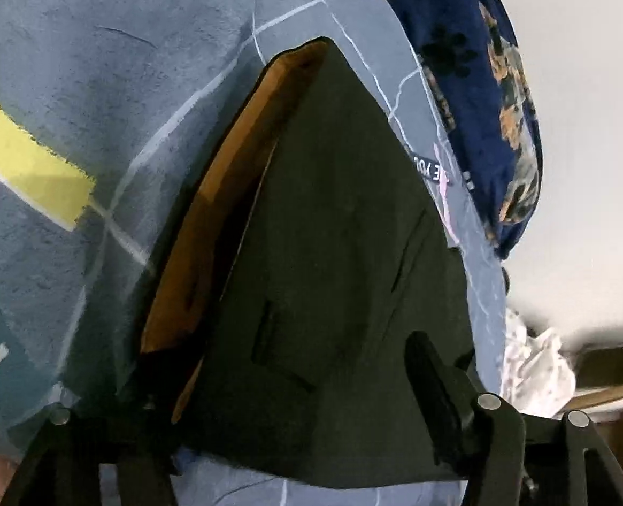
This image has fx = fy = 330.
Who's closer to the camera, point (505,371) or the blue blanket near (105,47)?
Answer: blue blanket near (105,47)
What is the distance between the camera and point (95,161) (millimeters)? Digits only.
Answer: 81
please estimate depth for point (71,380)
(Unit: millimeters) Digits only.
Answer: 71
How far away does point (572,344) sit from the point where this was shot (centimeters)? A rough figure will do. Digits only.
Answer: 128
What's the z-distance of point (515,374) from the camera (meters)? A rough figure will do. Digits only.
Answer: 1.10
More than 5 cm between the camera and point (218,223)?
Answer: Yes
